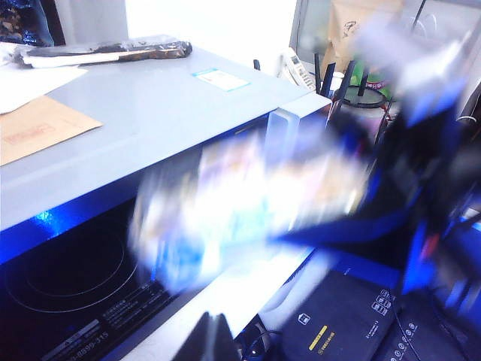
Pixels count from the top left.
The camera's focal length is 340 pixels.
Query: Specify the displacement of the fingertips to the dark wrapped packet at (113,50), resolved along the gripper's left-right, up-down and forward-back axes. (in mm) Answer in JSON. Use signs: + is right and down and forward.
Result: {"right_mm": -163, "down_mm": -14, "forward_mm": 393}
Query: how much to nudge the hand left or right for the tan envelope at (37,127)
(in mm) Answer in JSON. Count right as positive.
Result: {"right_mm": -164}
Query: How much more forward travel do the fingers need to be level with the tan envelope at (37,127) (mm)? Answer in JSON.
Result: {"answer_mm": 201}
